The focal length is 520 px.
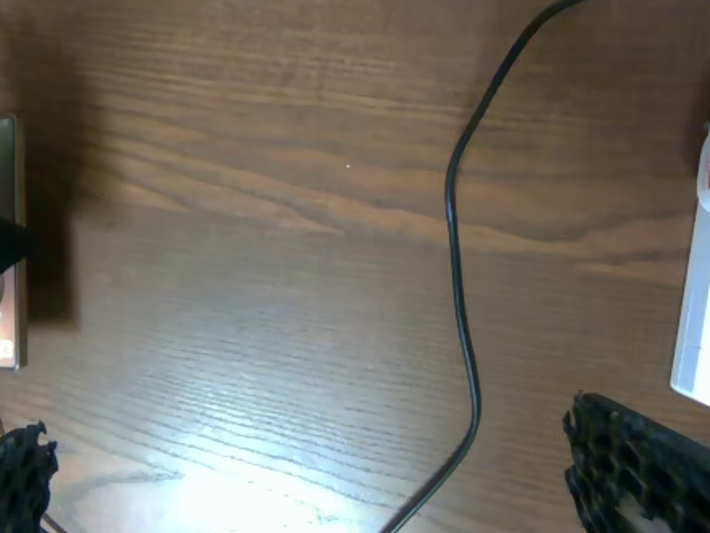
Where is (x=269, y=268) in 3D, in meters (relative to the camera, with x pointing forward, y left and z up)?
(0.339, 0.056, -0.001)

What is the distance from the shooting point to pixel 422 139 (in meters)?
0.33

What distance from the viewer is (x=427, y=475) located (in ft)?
1.10

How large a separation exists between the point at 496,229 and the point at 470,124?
2.59 inches

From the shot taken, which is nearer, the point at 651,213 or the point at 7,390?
the point at 651,213

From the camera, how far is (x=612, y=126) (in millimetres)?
327

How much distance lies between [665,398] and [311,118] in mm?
270

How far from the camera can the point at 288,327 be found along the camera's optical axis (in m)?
0.34

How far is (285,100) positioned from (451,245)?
5.54 inches

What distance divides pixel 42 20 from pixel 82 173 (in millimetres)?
116

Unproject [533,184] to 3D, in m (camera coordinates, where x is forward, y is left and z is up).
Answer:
(0.330, -0.106, 0.049)

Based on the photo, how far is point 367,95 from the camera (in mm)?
334

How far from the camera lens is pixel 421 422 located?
0.34 m

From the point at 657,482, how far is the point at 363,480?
11.15 inches

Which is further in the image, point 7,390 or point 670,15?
point 7,390

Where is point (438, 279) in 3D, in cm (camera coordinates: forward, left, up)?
(33.3, -5.0, -0.8)

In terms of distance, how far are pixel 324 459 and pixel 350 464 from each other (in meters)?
0.02

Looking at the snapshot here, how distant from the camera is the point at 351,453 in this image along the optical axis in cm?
33.7

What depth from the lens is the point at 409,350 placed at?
0.34m

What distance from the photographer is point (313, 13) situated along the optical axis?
0.34m
